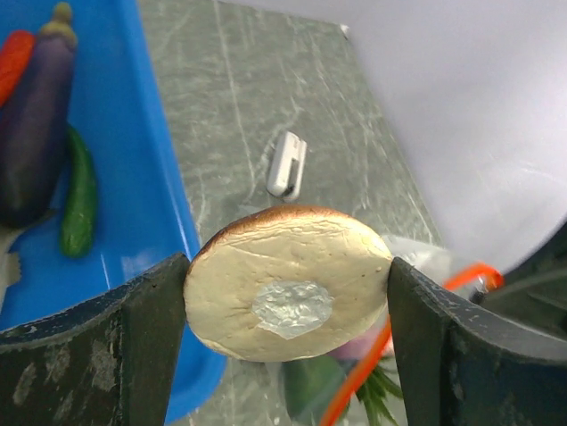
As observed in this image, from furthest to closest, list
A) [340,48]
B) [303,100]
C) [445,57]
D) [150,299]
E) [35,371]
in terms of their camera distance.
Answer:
[340,48] → [445,57] → [303,100] → [150,299] → [35,371]

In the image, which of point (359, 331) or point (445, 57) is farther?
point (445, 57)

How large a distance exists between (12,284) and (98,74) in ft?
0.630

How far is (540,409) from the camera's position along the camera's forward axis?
53mm

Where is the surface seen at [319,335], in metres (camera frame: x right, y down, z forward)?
(0.014, 0.045, 0.141)

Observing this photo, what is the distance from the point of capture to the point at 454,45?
718 millimetres

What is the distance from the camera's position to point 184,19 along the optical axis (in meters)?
0.554

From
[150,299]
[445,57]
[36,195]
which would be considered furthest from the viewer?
[445,57]

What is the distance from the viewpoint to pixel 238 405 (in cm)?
40.3

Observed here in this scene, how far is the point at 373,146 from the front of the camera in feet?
2.428

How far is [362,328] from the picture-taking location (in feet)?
0.466

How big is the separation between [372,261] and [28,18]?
404 millimetres

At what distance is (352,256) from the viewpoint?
0.414ft

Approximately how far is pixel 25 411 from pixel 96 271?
1.078 feet

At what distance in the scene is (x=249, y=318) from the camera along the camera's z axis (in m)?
0.135

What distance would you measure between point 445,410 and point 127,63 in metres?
0.339

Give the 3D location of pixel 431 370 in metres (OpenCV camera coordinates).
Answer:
(0.036, 0.039, 0.092)

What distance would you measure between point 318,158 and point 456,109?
33.1 centimetres

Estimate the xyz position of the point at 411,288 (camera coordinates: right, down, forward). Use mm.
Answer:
(37, 22, 110)

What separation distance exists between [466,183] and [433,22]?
1.061 feet

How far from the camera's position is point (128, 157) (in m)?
0.333

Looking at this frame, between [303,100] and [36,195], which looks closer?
[36,195]

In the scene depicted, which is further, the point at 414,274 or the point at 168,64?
the point at 168,64
